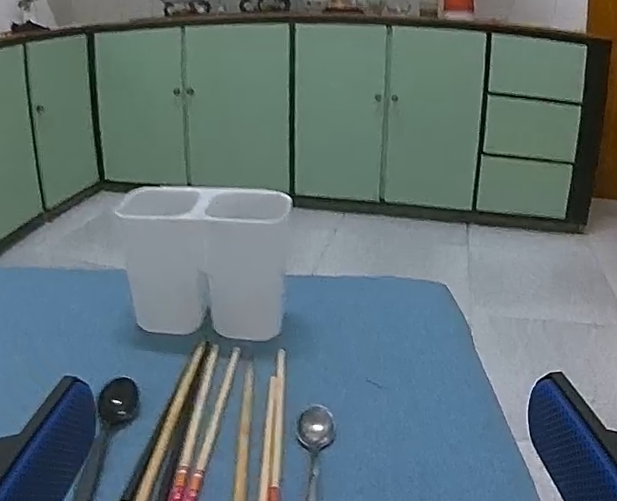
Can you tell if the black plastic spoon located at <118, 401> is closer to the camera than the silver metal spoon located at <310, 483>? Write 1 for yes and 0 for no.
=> 0
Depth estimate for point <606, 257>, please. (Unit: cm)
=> ~178.9 cm.
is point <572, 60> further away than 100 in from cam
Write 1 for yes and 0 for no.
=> 0
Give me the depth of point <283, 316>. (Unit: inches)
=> ~20.7 in.
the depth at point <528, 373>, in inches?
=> ~47.9 in.
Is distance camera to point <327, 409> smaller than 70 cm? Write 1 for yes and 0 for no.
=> 1
